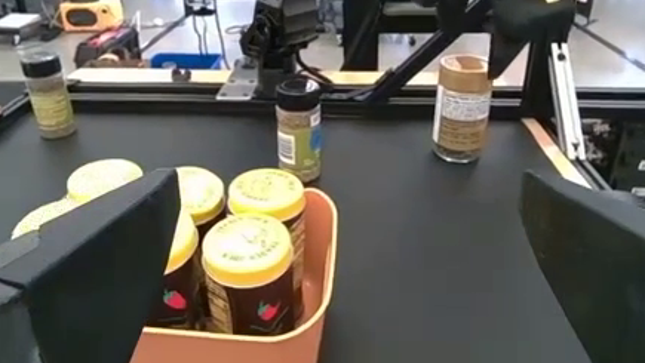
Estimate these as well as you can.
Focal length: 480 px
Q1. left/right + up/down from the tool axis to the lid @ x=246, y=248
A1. left: 2 in, down: 4 in

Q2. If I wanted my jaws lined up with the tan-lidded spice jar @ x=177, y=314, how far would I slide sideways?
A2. left: 3 in

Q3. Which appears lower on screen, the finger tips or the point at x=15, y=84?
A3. the finger tips

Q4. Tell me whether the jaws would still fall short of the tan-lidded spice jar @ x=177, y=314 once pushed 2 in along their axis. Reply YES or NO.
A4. YES

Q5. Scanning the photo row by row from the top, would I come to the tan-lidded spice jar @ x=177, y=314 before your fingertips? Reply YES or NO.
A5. NO

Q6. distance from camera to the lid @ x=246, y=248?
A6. 10 in

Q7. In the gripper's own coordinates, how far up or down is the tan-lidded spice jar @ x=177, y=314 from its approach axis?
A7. down: 6 in

